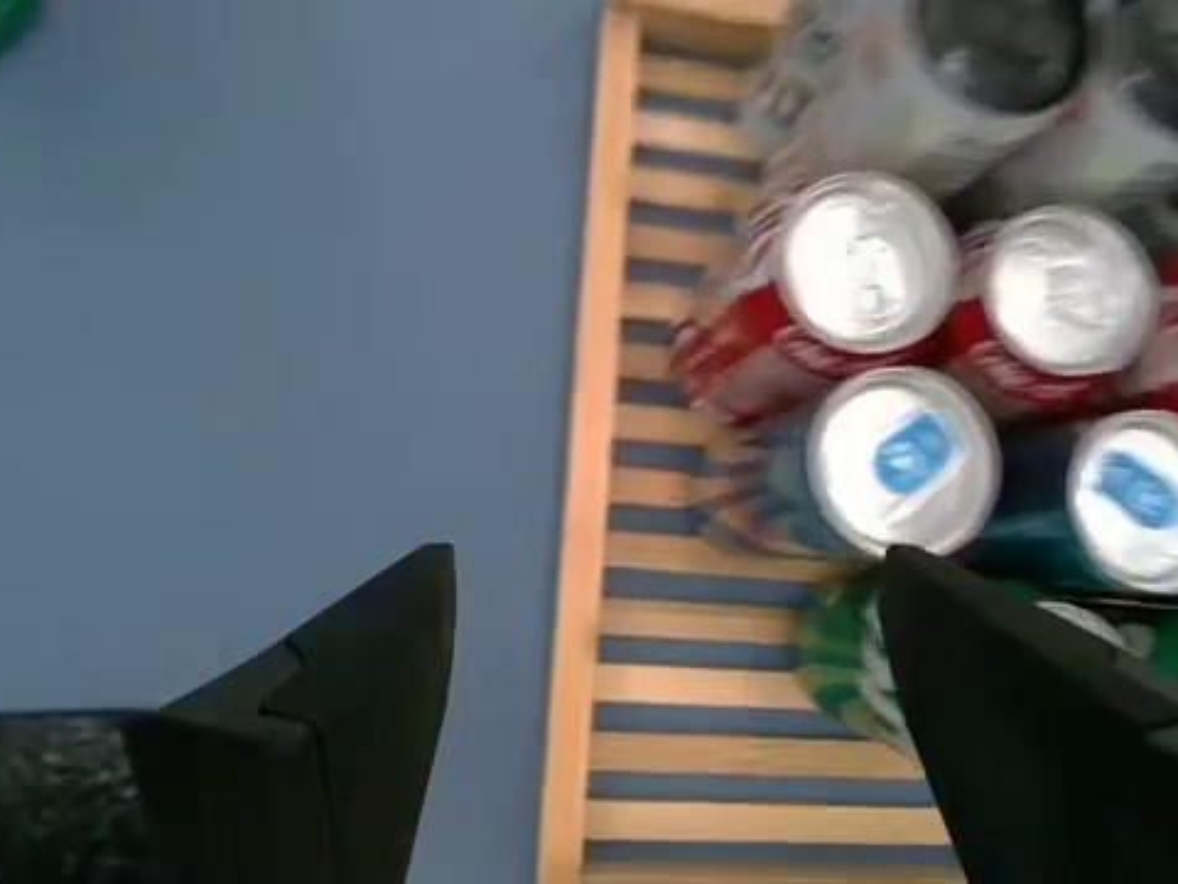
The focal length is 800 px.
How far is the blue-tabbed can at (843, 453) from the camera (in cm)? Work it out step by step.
Actual size ≈ 4.5 cm
Opposite edges: (839, 388), (850, 557)
Size in pixels = √((850 - 839)² + (557 - 388)²) = 169 px
Distance from the camera = focal length · actual size / size in pixels = 800 · 4.5 / 169 = 21.3 cm
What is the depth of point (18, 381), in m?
0.30
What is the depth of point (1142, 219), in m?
0.26
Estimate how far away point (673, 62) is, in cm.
36.0
